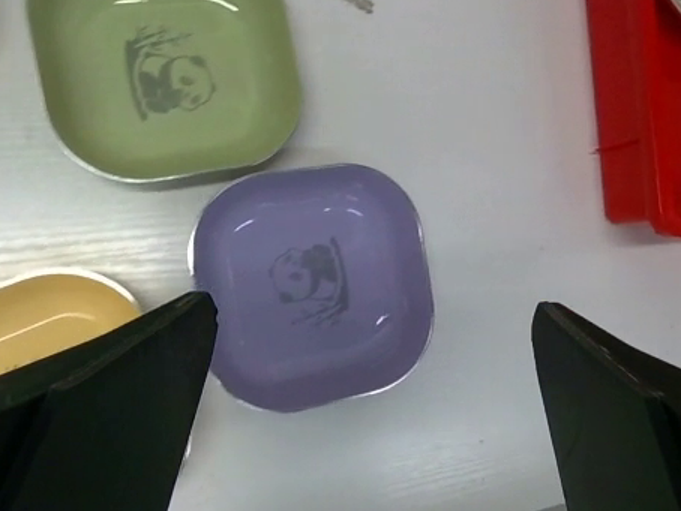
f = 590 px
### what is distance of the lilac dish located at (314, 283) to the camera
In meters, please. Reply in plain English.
From where the picture was taken, the lilac dish located at (314, 283) is about 0.392 m away.

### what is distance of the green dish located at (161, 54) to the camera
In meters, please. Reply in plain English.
From where the picture was taken, the green dish located at (161, 54) is about 0.374 m away.

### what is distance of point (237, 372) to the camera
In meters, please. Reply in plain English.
From where the picture was taken, point (237, 372) is about 0.370 m away.

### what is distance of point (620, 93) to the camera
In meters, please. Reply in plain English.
From where the picture was taken, point (620, 93) is about 0.417 m away.

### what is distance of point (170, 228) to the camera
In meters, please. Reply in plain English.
From where the picture was taken, point (170, 228) is about 0.372 m away.

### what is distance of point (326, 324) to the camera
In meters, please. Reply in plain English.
From where the picture was taken, point (326, 324) is about 0.392 m away.

